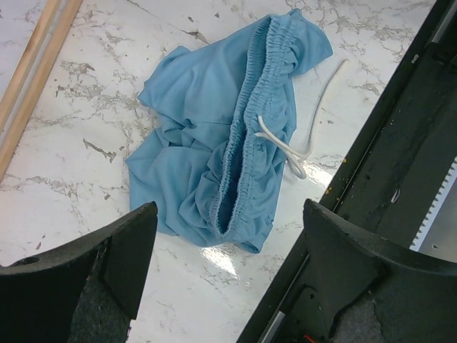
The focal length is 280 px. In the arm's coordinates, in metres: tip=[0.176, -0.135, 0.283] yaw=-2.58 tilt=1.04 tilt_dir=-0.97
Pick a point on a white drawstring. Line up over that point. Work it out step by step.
White drawstring: at (302, 156)
Where the gripper would land: (242, 213)
Gap right in the image ~ 0.086 m
Gap up in the image ~ 0.080 m
Image right, in the arm's axes = (cos(yaw), sin(yaw)) = (cos(-2.58), sin(-2.58)) = (-0.846, -0.533)
Image up, in the arm's axes = (-sin(yaw), cos(yaw)) = (0.533, -0.846)
Move = gap right * image right + gap up * image up = 0.086 * (-0.846, -0.533) + 0.080 * (0.533, -0.846) = (-0.030, -0.114) m
Target = tip + move = (0.176, -0.135) + (-0.030, -0.114) = (0.146, -0.249) m
Distance to move = sqrt((-0.030)**2 + (-0.114)**2) = 0.118 m
Lined up already (within 0.02 m)? 0.118 >= 0.02, so no
